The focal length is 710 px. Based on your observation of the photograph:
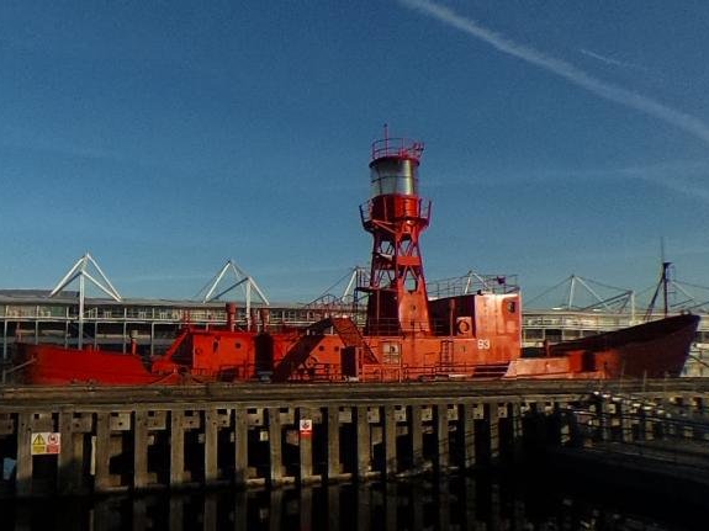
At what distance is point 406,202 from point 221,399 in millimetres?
18167

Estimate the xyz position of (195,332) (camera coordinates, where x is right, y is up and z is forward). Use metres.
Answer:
(-7.38, -3.09, 32.83)

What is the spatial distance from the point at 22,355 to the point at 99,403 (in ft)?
31.4

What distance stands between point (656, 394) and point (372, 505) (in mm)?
15061

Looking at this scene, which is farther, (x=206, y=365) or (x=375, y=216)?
(x=375, y=216)

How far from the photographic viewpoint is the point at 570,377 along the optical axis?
123ft

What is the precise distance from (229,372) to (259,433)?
7707 millimetres

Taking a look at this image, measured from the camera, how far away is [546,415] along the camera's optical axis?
27.7 meters

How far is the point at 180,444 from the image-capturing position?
2349 centimetres

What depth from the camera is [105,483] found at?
22.5m

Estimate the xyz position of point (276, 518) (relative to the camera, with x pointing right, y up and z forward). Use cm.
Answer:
(-230, -748, 2096)

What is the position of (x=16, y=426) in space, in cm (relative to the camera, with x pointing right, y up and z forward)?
(-1053, -504, 2206)

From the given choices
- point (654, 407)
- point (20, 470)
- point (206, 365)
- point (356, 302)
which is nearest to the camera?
point (20, 470)

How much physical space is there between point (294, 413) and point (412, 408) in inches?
176

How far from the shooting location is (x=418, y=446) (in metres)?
26.0

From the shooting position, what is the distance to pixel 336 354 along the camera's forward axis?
34123 millimetres

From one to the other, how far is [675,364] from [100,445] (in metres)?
33.0

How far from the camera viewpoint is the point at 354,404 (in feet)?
83.0

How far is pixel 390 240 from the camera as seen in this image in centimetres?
3863

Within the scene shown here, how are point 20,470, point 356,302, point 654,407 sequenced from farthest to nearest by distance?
point 356,302, point 654,407, point 20,470

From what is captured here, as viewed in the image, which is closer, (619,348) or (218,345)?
(218,345)

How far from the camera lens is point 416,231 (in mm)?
38944

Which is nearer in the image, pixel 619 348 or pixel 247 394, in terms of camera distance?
pixel 247 394
